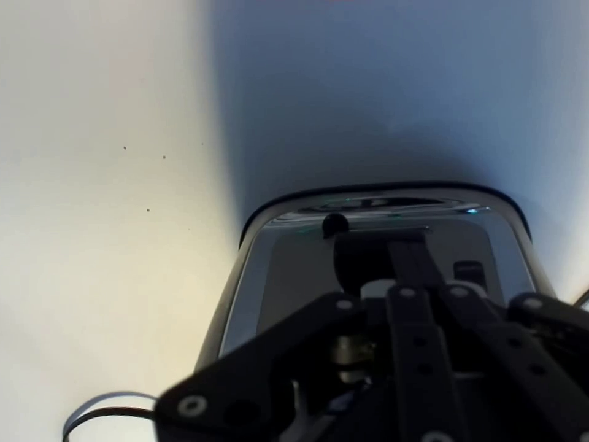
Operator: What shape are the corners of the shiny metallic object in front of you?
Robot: Rounded
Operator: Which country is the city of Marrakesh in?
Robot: Marrakesh is in Morocco.
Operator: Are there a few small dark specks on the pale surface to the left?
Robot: Yes, there are.
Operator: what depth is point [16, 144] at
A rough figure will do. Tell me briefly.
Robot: The camera sees point [16, 144] at a depth of 30 cm.
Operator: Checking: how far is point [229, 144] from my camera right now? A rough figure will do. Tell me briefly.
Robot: The distance from the camera to point [229, 144] is 27 cm.
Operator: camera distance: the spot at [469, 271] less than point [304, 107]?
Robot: Yes.
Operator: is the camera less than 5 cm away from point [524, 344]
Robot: No.
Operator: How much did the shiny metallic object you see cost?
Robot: I can't tell from the photo.
